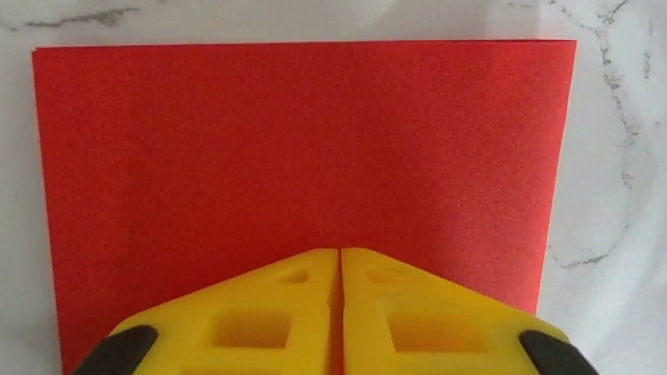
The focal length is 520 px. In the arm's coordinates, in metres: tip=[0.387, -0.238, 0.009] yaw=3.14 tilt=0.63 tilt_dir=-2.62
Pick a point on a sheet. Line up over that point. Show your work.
Sheet: at (307, 156)
Spot straight below the gripper: (337, 275)
Offset right in the image: about -0.008 m
Offset up in the image: about 0.025 m
Image right, in the arm's axes = (cos(yaw), sin(yaw)) = (cos(3.14), sin(3.14)) = (-1.000, 0.002)
Image up, in the arm's axes = (-sin(yaw), cos(yaw)) = (-0.002, -1.000)
Move = offset right * image right + offset up * image up = -0.008 * (-1.000, 0.002) + 0.025 * (-0.002, -1.000) = (0.008, -0.025) m
New position = tip + move = (0.387, -0.238) + (0.008, -0.025) = (0.395, -0.263) m
Distance to move = sqrt(0.008^2 + (-0.025)^2) = 0.026 m
Lined up before the move (within 0.02 m)? 0.026 >= 0.02, so no
